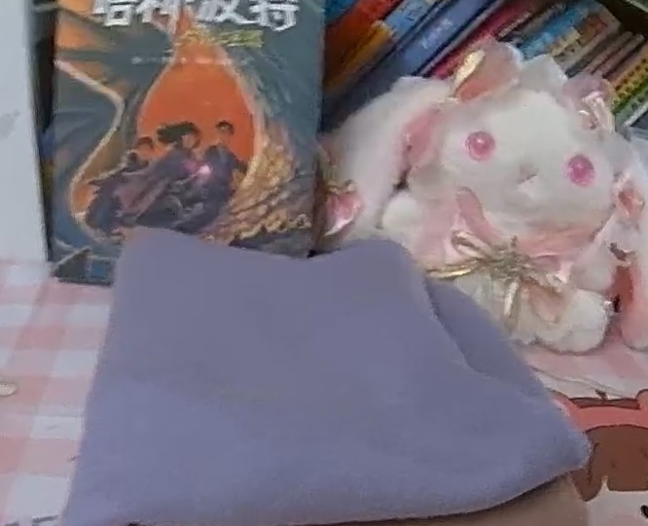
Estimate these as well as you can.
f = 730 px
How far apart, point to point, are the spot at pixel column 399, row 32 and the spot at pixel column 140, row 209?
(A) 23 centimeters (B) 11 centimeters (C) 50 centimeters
(A)
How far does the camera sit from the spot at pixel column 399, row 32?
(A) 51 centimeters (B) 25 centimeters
(A)
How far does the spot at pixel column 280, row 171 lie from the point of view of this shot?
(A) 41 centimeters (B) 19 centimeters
(A)
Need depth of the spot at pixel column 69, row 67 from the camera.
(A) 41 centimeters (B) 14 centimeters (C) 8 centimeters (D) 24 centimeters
(A)
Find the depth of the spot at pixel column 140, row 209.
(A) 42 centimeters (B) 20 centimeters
(A)
